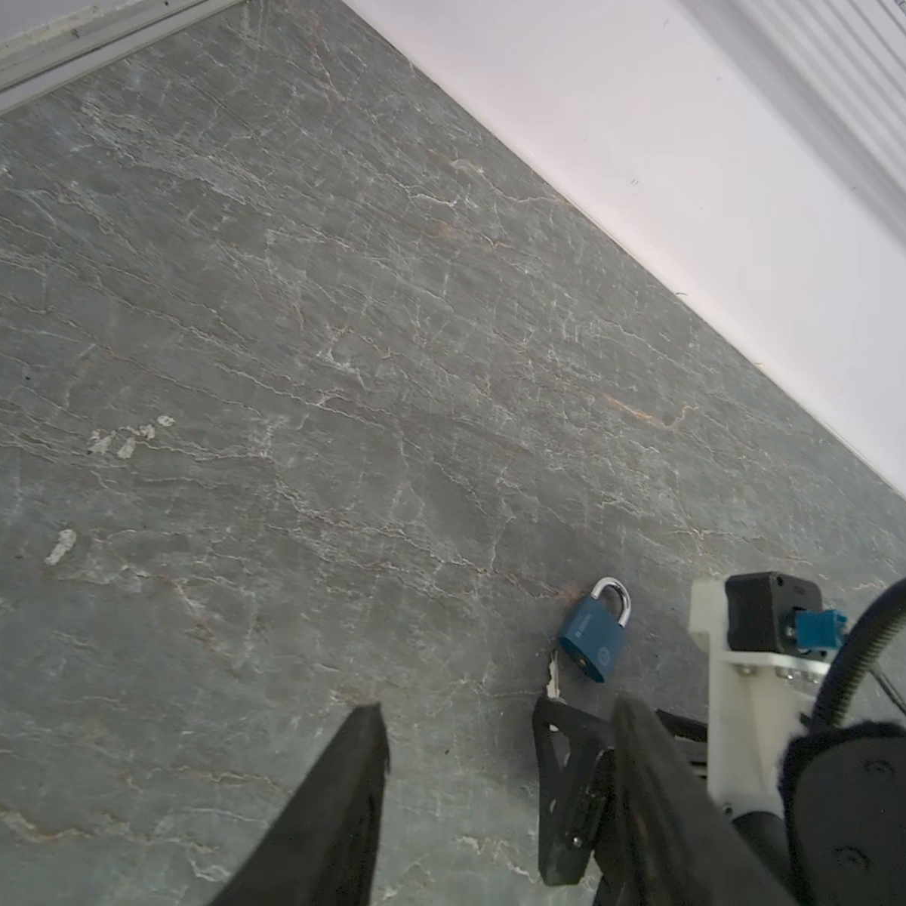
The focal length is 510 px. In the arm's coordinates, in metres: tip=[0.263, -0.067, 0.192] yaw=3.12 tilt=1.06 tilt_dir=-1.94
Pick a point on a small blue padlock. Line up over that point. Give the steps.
Small blue padlock: at (594, 636)
Spot straight below the gripper: (280, 743)
Error right in the picture ≈ 0.175 m
Error up in the picture ≈ 0.054 m
Picture right, in the arm's axes = (cos(yaw), sin(yaw)) = (cos(3.12), sin(3.12)) = (-1.000, 0.022)
Picture up, in the arm's axes = (-sin(yaw), cos(yaw)) = (-0.022, -1.000)
Move = error right × picture right + error up × picture up = 0.175 × (-1.000, 0.022) + 0.054 × (-0.022, -1.000) = (-0.176, -0.050) m
Goal = tip + move = (0.263, -0.067) + (-0.176, -0.050) = (0.087, -0.117) m
Length of the move = √((-0.176)² + (-0.050)²) = 0.183 m
Lined up before moving (within 0.02 m)? 0.183 ≥ 0.02, so no
